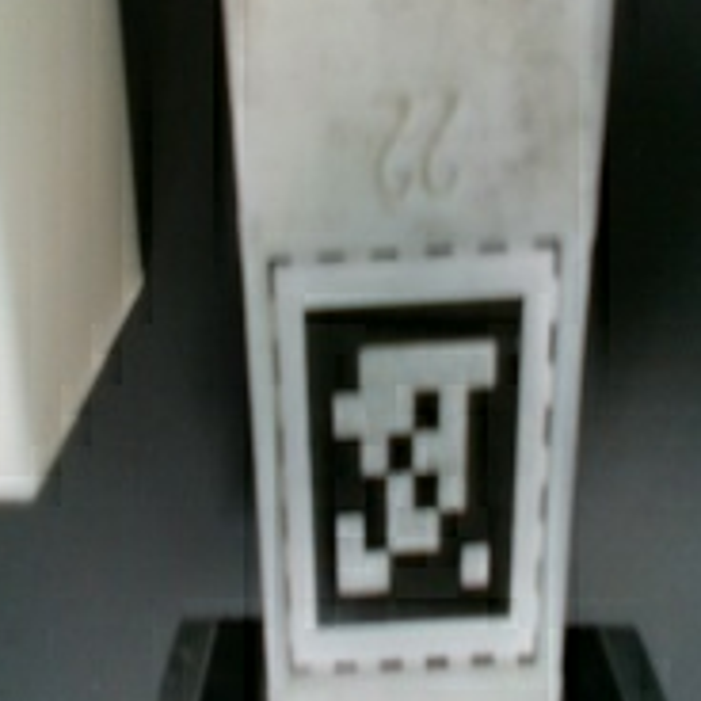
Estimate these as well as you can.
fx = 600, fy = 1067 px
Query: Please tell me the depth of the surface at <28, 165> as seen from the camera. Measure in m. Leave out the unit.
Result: 0.055
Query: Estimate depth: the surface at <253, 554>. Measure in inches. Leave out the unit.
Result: 3.7
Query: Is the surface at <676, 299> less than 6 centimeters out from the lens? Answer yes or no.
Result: no
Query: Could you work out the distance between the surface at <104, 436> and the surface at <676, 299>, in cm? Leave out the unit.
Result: 8.3
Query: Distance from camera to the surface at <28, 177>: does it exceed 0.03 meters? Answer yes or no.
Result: yes
